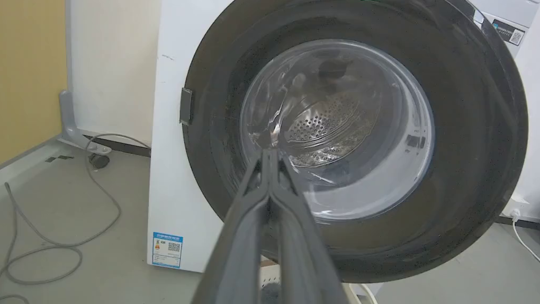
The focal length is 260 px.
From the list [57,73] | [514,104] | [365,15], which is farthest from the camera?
[57,73]

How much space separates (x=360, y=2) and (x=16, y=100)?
3.256ft

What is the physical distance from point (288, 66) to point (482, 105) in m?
0.286

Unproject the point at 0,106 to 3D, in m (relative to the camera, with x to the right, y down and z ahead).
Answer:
(-0.777, -0.130, 0.719)

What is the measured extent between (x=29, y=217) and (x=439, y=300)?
1223 millimetres

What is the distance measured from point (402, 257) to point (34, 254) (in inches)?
32.72

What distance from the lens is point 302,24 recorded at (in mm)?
375

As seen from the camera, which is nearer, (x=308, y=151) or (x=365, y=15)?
(x=365, y=15)

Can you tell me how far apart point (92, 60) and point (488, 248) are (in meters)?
1.734

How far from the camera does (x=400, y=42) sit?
358 millimetres

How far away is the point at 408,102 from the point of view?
1.475 feet

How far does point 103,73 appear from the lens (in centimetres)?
96.3

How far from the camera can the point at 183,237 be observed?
60.7 cm

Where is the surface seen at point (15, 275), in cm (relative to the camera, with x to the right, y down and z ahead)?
(-58.4, 28.5, 58.4)

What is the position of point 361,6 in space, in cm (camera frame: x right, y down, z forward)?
(12.1, -19.4, 33.1)

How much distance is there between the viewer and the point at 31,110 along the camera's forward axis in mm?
823

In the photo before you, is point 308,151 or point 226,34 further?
point 308,151

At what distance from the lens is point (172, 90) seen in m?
0.452

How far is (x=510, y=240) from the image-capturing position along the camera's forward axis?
3.699 ft

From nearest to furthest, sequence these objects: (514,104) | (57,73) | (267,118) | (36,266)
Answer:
(514,104), (267,118), (36,266), (57,73)

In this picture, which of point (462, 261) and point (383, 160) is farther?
point (462, 261)

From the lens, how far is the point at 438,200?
1.289 ft

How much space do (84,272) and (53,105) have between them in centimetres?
62.4
